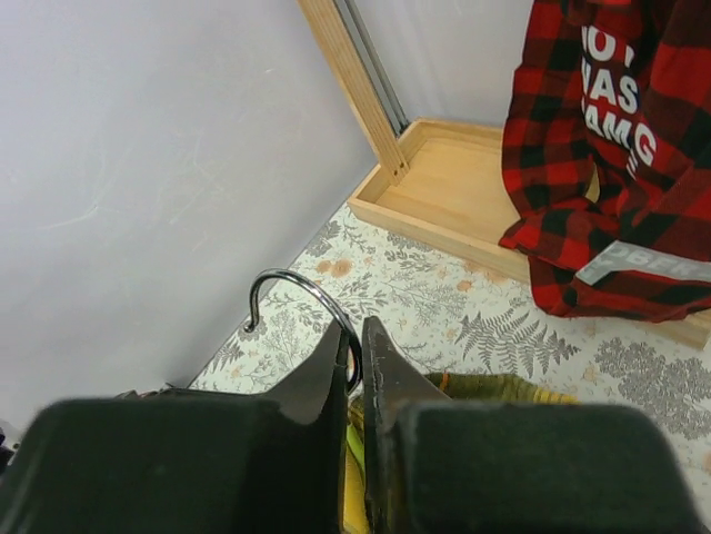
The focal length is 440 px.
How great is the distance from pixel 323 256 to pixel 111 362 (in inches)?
16.16

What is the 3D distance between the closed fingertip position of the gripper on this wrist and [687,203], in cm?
21.1

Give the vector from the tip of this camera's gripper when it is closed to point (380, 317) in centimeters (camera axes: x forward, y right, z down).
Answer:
(54.3, 3.4, 5.4)

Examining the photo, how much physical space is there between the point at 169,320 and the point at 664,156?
75.4 centimetres

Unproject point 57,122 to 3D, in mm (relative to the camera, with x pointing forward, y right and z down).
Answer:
(572, -402, -198)

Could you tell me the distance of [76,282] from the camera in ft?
2.143

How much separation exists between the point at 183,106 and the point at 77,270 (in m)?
0.299

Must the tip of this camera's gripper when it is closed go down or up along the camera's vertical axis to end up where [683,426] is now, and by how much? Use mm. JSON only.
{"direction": "down", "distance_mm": 142}

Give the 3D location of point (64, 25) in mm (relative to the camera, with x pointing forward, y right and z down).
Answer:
(544, -372, -312)

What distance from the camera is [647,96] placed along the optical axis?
0.966 feet

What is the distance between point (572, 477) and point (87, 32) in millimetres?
725

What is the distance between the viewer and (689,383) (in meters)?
0.467

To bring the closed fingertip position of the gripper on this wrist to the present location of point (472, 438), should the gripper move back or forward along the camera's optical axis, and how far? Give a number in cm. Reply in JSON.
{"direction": "back", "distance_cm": 11.7}

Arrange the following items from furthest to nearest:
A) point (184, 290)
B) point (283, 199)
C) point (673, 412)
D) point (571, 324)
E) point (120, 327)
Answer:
1. point (283, 199)
2. point (184, 290)
3. point (120, 327)
4. point (571, 324)
5. point (673, 412)

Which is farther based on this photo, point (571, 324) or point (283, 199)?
point (283, 199)

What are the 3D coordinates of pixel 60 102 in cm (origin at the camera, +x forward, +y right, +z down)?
(56.7, -39.4, -22.3)

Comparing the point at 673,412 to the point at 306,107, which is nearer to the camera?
the point at 673,412

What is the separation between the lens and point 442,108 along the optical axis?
0.865 metres

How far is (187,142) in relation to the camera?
0.696 metres

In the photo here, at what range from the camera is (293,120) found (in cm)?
81.5

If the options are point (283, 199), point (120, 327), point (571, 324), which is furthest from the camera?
point (283, 199)

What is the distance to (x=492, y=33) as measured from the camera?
655 millimetres

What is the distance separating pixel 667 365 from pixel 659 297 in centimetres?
21.3

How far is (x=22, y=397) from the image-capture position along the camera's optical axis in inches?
25.92

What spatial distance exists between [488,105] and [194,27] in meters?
0.502

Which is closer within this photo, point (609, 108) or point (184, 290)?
point (609, 108)

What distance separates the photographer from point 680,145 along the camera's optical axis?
11.48 inches
